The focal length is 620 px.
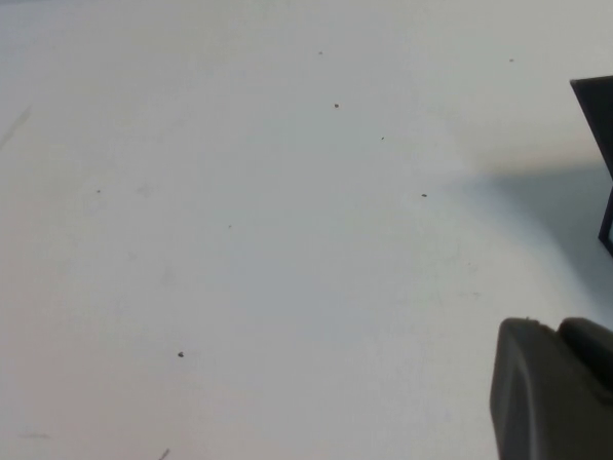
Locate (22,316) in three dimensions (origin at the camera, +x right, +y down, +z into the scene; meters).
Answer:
(-0.148, 0.045, 0.325)

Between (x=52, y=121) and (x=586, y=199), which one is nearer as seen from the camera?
(x=586, y=199)

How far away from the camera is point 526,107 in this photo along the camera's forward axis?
0.409m

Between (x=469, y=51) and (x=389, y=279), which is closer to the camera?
(x=389, y=279)

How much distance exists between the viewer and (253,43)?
0.529 metres

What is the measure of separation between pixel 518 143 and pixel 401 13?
0.209 m

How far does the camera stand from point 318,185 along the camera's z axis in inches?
14.83

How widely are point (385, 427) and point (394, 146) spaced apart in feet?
0.653

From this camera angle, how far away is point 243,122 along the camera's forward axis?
0.441 m

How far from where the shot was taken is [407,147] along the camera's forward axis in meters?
0.395

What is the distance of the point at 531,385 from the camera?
0.084 meters

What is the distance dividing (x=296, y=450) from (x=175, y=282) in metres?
0.120

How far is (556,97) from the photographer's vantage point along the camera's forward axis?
41.4 cm

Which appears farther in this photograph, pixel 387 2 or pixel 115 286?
pixel 387 2

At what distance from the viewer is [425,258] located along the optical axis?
1.048ft

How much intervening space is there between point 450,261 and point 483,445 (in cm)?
10.1

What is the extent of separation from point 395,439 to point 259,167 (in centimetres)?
20.6

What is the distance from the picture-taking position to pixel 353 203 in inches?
14.15

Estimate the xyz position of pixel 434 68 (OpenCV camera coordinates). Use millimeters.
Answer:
(95, -120, 462)

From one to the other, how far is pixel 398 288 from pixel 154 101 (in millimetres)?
266

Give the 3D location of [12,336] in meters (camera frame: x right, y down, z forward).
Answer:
(-0.148, 0.054, 0.315)
